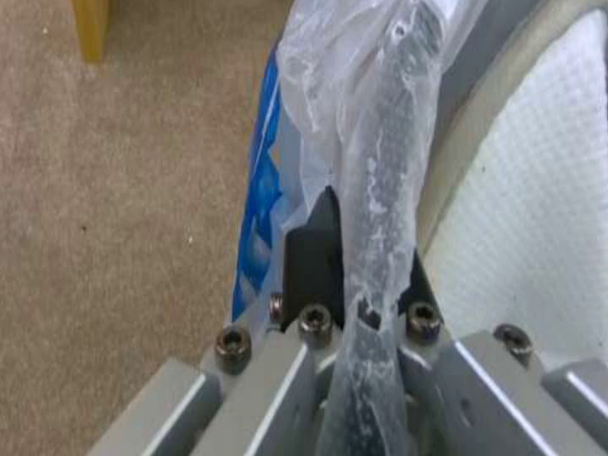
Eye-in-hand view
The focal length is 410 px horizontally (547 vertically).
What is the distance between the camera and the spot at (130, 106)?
approximately 523 millimeters
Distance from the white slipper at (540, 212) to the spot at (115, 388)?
approximately 360 millimeters
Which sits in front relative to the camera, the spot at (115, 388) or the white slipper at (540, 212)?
the white slipper at (540, 212)
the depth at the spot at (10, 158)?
approximately 453 millimeters
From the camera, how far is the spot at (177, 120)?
approximately 530 millimeters
